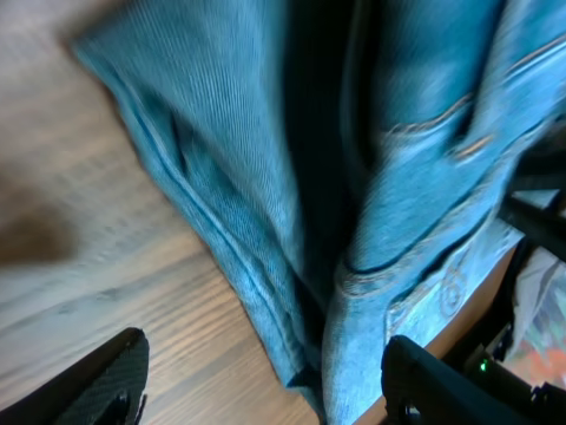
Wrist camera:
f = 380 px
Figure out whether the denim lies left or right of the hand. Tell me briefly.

For the denim, it's right.

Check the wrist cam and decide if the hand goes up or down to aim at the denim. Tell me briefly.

Up, as the camera sees it.

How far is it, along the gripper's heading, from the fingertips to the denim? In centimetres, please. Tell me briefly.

Estimated 3.9 cm.

